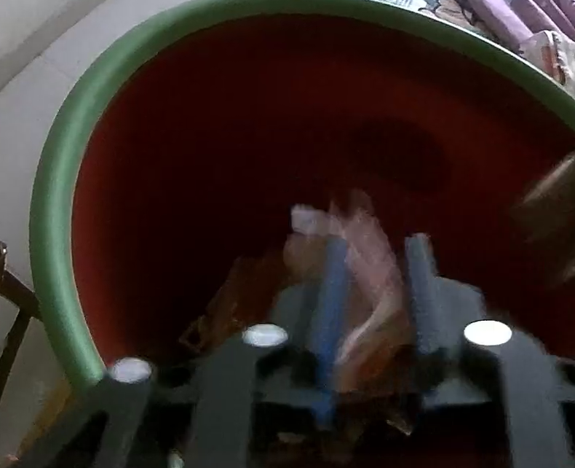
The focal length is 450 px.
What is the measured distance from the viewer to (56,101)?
3.869ft

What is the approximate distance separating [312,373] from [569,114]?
0.185 m

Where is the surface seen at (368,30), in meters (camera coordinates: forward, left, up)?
(0.207, -0.039, 0.102)

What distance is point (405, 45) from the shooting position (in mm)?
211

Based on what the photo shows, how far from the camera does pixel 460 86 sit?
0.711 feet

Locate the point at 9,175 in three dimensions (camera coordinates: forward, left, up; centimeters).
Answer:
(105.1, 77.0, 10.8)

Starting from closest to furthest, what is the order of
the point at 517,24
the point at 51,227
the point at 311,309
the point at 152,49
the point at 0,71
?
the point at 311,309, the point at 51,227, the point at 152,49, the point at 517,24, the point at 0,71

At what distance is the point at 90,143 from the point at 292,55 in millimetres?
116

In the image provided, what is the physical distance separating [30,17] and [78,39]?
20.1 centimetres

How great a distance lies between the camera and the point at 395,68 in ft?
0.724

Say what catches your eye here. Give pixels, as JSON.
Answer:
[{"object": "pink wrapper", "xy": [367, 262]}]

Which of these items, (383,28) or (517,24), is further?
(517,24)

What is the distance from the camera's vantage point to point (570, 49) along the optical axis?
0.997 feet

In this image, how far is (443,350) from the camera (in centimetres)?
7.6

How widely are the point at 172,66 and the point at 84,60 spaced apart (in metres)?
1.335

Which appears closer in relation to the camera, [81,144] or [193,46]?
[81,144]

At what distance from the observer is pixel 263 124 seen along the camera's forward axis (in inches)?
9.22

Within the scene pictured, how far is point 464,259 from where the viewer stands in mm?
253
